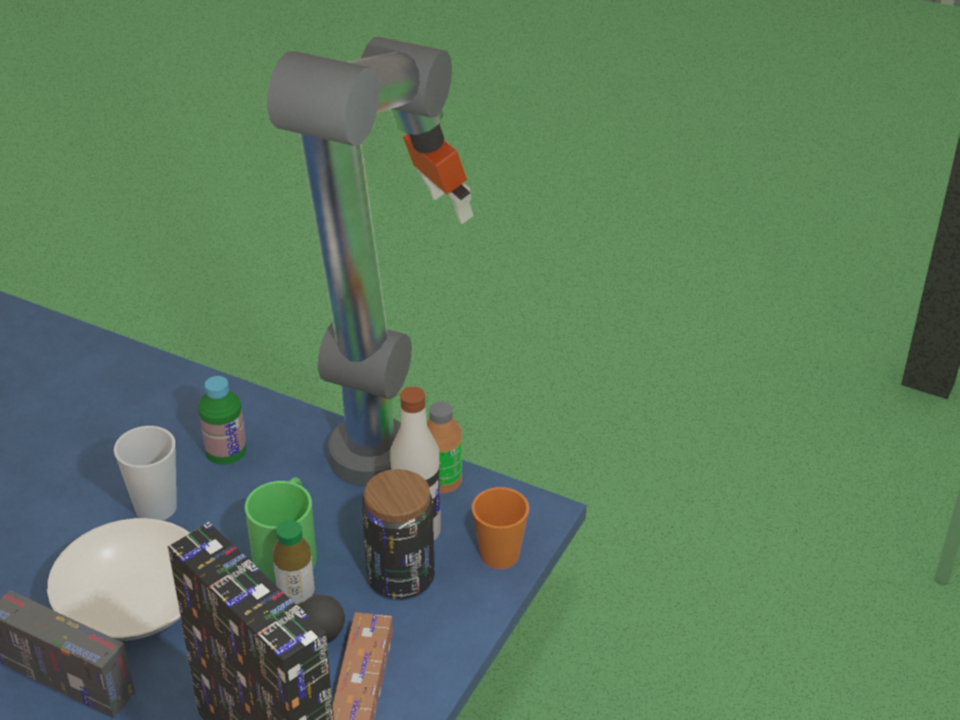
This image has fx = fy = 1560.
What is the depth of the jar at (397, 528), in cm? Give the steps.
Physical size ~ 16.3 cm
Edges: (395, 469), (401, 598)
Size in pixels = sqrt((401 - 395)**2 + (598 - 469)**2) = 129 px
Distance = focal length * physical size / size in pixels = 1560 * 16.3 / 129 = 197.1 cm
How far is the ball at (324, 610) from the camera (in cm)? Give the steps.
Physical size ~ 5.2 cm
Edges: (313, 596), (340, 631)
Size in pixels = sqrt((340 - 313)**2 + (631 - 596)**2) = 44 px
Distance = focal length * physical size / size in pixels = 1560 * 5.2 / 44 = 184.4 cm
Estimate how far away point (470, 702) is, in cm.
272.7
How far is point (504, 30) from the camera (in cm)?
457.2
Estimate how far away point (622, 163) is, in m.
4.033
